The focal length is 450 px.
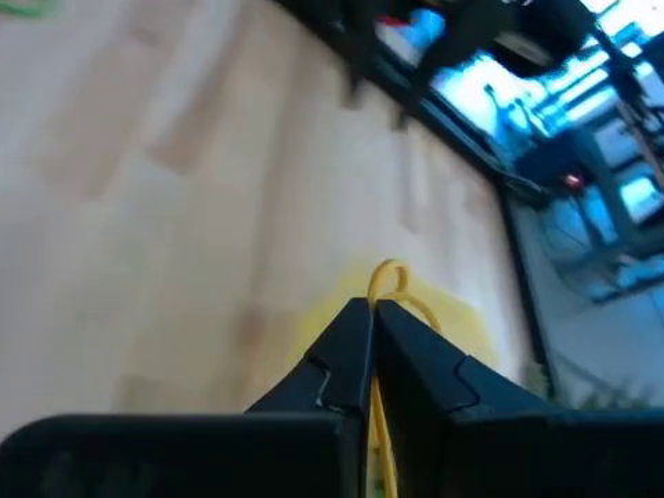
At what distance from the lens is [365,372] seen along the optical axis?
71mm

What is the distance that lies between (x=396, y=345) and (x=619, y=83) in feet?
13.789

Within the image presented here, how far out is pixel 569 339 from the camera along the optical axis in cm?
273.3

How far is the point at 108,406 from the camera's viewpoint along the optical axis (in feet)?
0.661

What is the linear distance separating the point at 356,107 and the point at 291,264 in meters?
0.240

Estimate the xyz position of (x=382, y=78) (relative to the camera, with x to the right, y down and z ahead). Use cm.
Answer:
(6.0, -20.3, 53.2)

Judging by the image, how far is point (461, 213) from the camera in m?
0.537

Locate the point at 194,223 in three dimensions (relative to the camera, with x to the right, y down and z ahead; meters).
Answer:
(-0.084, -0.016, 0.277)

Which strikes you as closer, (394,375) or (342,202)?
(394,375)

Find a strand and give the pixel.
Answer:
[378, 406]

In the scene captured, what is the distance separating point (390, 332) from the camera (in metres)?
0.088

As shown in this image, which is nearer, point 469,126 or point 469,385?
point 469,385

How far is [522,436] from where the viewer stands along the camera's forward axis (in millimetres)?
45

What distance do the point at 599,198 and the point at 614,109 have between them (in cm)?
73.6

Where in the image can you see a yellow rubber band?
(385, 277)

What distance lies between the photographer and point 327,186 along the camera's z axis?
1.260 ft

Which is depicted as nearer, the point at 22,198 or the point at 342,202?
the point at 22,198

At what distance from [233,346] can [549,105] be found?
4330mm

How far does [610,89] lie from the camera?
11.432 ft
